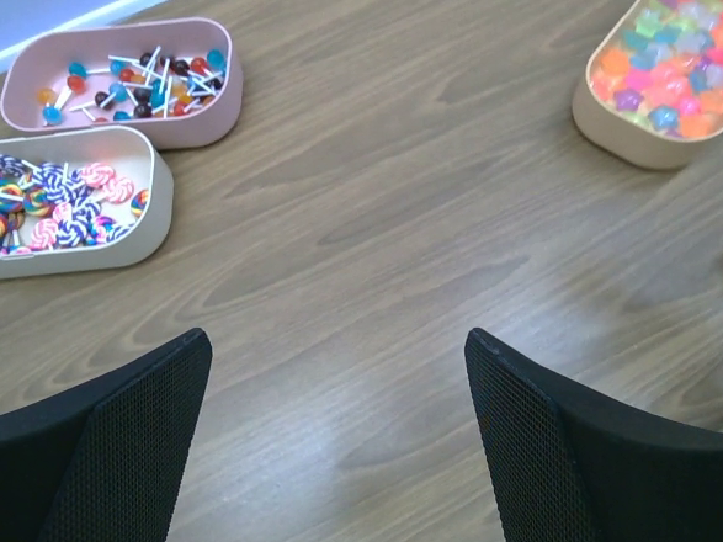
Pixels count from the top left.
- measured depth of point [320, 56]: 427mm
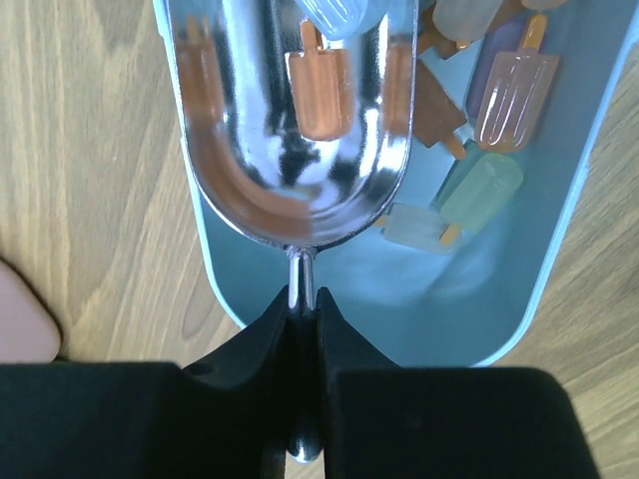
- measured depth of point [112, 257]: 214mm
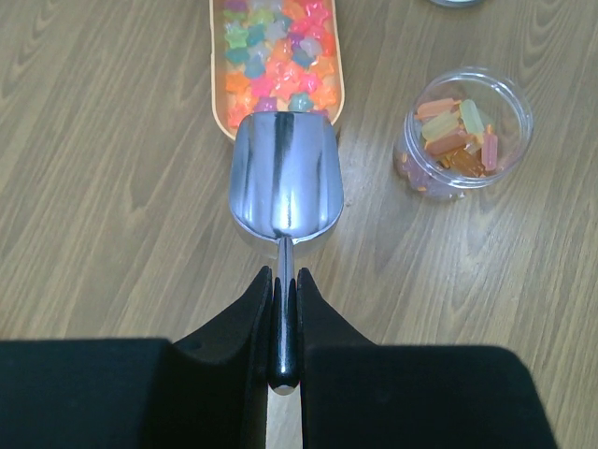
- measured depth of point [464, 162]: 280mm
